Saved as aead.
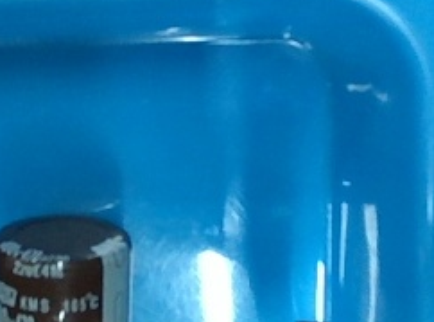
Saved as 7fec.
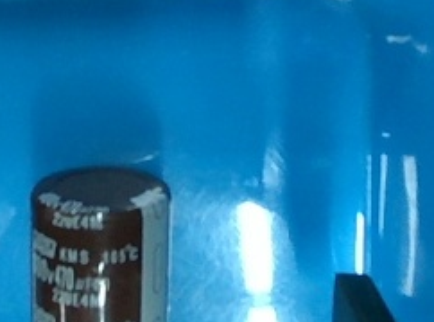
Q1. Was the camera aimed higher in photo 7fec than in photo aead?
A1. no

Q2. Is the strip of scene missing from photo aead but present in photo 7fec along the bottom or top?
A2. bottom

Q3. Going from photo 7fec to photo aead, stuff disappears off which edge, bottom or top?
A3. bottom

